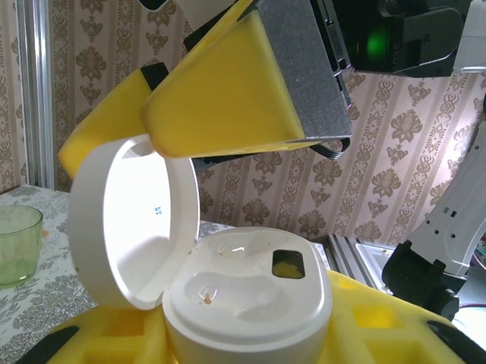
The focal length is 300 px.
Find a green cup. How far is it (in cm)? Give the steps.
Location: (20, 221)
Endpoints: (21, 205), (21, 282)
Apparent size = 282 - 205 = 77 px
Actual size ≈ 10.7 cm
Depth = focal length × actual size / apparent size = 300 × 10.7 / 77 = 41.7 cm
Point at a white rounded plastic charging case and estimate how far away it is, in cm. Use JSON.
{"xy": [231, 312], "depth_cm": 6.0}
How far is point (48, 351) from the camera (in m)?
0.054
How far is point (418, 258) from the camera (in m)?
0.384
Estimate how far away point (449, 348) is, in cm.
5.3
